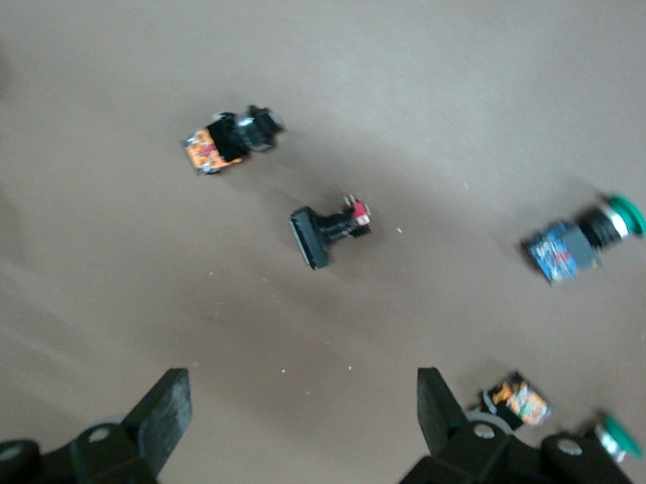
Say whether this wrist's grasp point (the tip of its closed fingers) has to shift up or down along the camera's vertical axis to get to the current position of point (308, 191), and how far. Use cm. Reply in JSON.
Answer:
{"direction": "up", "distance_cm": 10.6}

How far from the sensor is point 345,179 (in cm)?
33.5

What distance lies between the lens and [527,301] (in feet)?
1.118

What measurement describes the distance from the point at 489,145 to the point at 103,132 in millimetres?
338

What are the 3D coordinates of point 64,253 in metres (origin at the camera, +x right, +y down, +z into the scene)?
(-0.266, 0.010, 0.394)

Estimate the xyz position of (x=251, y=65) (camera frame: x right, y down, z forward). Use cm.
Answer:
(-6.1, -14.8, 32.1)

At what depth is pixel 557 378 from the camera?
35.5cm

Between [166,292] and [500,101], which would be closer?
[500,101]

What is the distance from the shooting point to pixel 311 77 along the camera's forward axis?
31.8 cm

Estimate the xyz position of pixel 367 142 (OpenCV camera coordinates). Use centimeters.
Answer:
(3.5, -8.4, 32.5)

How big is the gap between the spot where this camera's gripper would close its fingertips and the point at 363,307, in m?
0.205

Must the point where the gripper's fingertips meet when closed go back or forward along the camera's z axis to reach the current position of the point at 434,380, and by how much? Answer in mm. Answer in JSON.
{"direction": "back", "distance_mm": 28}

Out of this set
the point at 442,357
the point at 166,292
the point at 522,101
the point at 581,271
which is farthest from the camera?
the point at 166,292

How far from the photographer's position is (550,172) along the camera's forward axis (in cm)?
31.1

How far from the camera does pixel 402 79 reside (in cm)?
30.9

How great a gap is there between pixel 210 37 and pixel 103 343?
12.88 inches

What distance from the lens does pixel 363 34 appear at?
304mm

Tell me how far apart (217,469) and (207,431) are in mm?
52

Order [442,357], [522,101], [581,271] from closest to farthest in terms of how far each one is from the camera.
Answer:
[522,101]
[581,271]
[442,357]

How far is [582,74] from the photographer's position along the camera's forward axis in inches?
11.45

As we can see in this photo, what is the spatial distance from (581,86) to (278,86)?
23.6cm

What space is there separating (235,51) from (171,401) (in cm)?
28.3

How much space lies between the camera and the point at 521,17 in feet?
0.941

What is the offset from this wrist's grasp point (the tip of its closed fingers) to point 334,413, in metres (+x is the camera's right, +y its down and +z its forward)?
(0.020, 0.115, 0.235)

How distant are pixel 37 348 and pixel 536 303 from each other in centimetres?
51.8

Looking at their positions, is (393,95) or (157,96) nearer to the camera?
(393,95)
